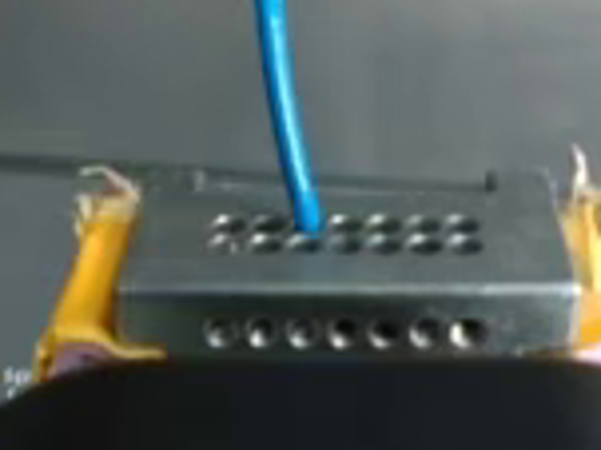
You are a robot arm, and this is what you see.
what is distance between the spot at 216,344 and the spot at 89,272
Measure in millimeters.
Roughly 17 millimeters in a straight line.
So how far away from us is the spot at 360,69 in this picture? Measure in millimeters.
The spot at 360,69 sits about 243 millimeters away.
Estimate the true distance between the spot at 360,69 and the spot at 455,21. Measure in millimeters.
The distance is about 22 millimeters.
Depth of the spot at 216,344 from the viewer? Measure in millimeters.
Estimated at 114 millimeters.
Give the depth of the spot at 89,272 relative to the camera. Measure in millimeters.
Its depth is about 122 millimeters.
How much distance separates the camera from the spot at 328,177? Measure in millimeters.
Somewhere near 252 millimeters.
